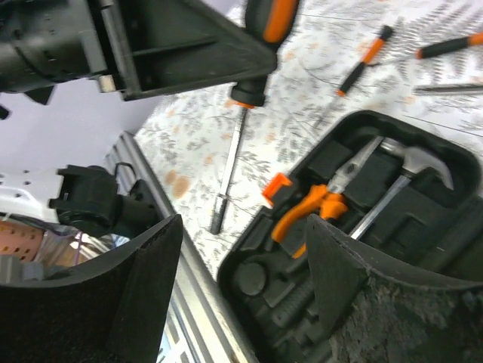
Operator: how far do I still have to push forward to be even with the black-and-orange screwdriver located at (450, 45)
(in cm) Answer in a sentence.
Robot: In the pointing direction, the distance still to close between the jaws and the black-and-orange screwdriver located at (450, 45) is 21.2 cm.
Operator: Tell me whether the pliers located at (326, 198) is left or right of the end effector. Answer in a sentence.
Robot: The lateral correction needed for the pliers located at (326, 198) is to the right.
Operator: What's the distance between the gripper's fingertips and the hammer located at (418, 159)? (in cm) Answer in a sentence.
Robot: Right now, the hammer located at (418, 159) is 19.0 cm from the gripper tips.
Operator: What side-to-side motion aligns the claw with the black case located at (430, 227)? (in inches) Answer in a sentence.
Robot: With respect to the gripper tips, the lateral displacement of the black case located at (430, 227) is 5.7 in right.
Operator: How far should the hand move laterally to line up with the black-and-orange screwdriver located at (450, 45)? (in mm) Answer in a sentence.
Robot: The horizontal offset in the image from the tool tip to the black-and-orange screwdriver located at (450, 45) is 205 mm right.
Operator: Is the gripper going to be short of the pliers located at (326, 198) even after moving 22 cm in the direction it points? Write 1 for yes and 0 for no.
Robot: 0
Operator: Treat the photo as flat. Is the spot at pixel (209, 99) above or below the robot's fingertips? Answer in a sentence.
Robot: The spot at pixel (209, 99) appears above the robot's fingertips in the photo.
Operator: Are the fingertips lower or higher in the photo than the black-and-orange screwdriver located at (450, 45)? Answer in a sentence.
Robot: The fingertips are lower in the photo.
